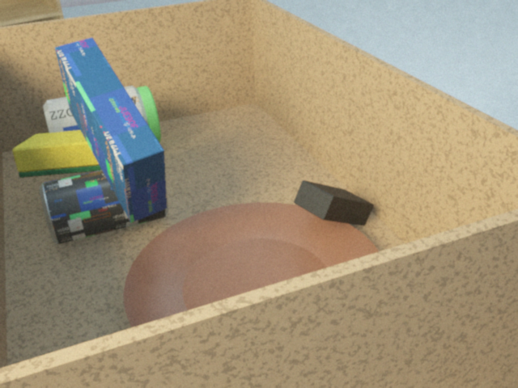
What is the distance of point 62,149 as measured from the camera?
1.929 feet

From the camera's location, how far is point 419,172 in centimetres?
50.8

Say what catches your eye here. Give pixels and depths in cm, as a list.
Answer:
- sponge (54,154): 59.0 cm

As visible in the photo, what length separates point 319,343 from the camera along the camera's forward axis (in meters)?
0.289

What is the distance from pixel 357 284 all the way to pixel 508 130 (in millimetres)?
200

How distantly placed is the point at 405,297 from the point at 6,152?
649 mm

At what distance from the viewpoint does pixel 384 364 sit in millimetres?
322

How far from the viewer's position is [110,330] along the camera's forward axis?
47.2 centimetres

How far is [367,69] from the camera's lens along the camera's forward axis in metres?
0.550

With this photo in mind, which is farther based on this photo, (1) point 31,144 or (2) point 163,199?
(1) point 31,144

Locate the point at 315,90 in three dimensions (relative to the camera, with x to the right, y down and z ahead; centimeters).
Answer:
(6.9, -12.7, 67.1)

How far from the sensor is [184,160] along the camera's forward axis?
2.385 ft

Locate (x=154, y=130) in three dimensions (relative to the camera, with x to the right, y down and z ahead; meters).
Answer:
(-0.138, -0.083, 0.718)

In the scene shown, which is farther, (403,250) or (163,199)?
(163,199)

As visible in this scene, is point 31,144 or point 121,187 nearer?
point 121,187

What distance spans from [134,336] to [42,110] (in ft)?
1.971

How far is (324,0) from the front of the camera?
449.4cm

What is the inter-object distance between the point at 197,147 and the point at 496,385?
490mm
